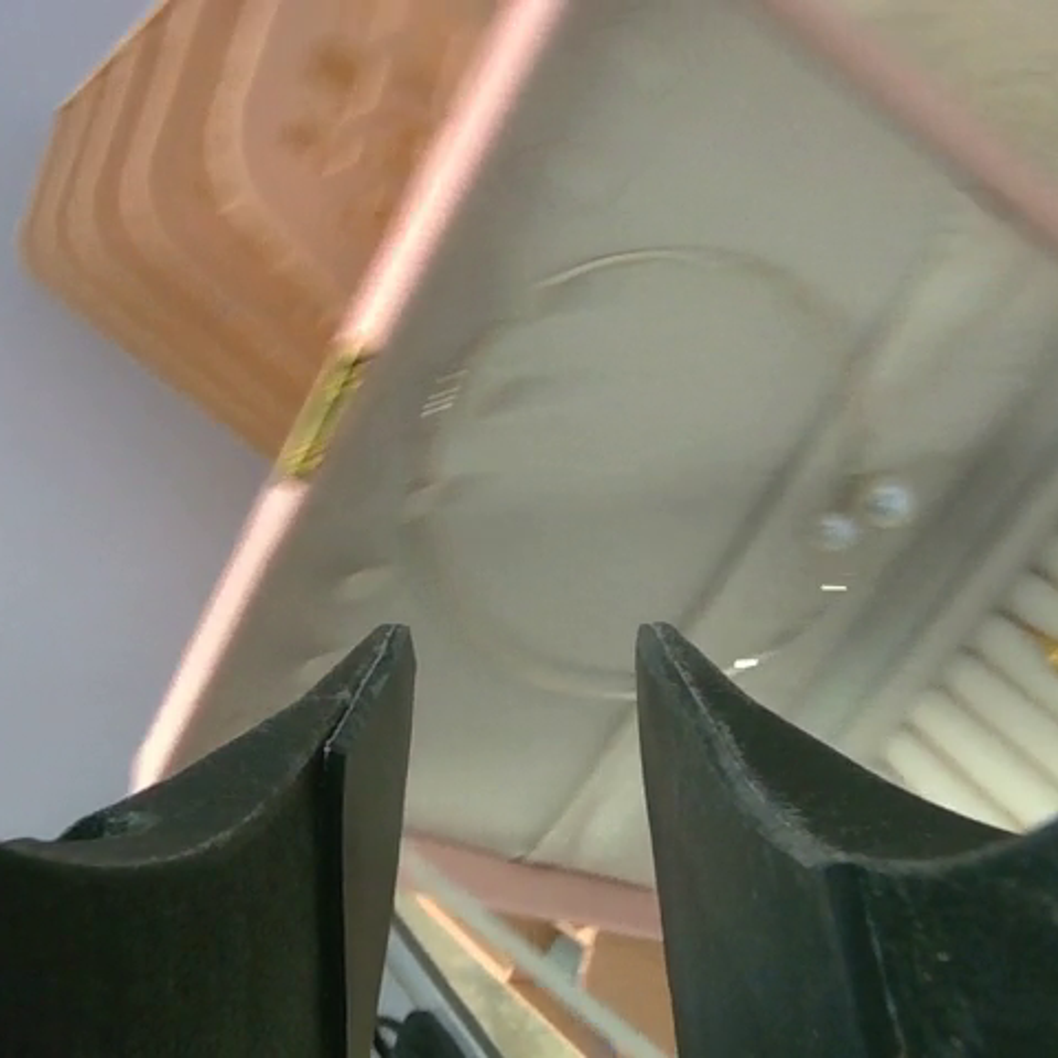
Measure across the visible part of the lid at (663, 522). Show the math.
Actual size ~ 22.5 cm
Endpoints: (498, 853), (890, 68)
Size in the image = sqrt((890 - 498)**2 + (853 - 68)**2) = 877 px
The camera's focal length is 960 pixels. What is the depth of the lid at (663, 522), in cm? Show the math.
Depth = focal length * actual size / size in the image = 960 * 22.5 / 877 = 24.6 cm
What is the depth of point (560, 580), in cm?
24.4
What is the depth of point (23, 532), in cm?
51.6
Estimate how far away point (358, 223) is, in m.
0.227
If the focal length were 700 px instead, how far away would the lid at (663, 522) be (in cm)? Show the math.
Depth = focal length * actual size / size in the image = 700 * 22.5 / 877 = 18.0 cm
